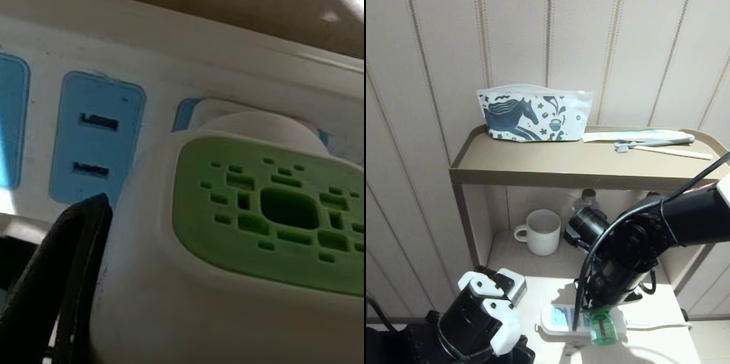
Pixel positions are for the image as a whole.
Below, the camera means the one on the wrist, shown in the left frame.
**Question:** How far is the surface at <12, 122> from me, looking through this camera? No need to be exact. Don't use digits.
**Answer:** Fifteen centimetres

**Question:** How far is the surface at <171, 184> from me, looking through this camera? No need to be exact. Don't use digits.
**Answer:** Nine centimetres

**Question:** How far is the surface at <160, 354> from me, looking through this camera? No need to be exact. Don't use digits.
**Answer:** Eight centimetres

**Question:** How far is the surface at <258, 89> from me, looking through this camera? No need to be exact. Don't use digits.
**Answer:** Fourteen centimetres

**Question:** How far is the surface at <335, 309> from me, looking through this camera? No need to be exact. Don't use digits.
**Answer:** Eight centimetres

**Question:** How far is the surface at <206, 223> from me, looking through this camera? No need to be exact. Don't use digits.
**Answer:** Nine centimetres

